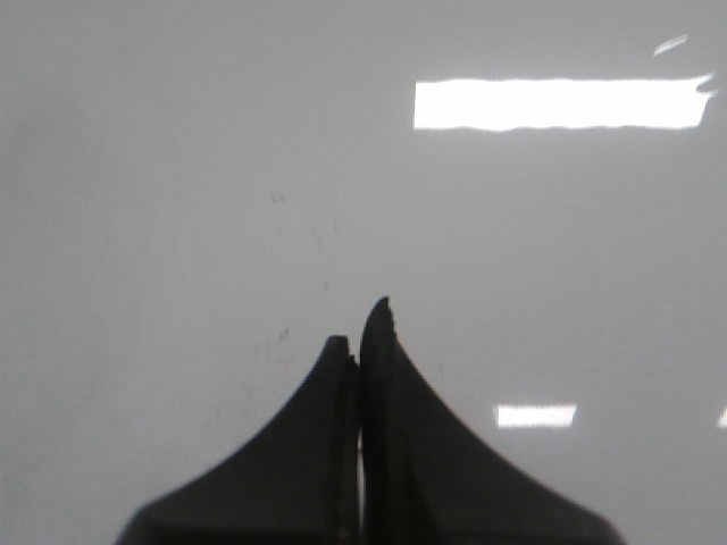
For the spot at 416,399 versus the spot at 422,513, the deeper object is the spot at 416,399.
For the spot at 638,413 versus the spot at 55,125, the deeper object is the spot at 55,125.
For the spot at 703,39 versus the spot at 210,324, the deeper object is the spot at 703,39.
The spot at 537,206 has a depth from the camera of 15.8 inches.
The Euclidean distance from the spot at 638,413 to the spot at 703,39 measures 11.8 inches.
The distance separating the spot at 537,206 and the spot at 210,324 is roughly 9.6 inches.
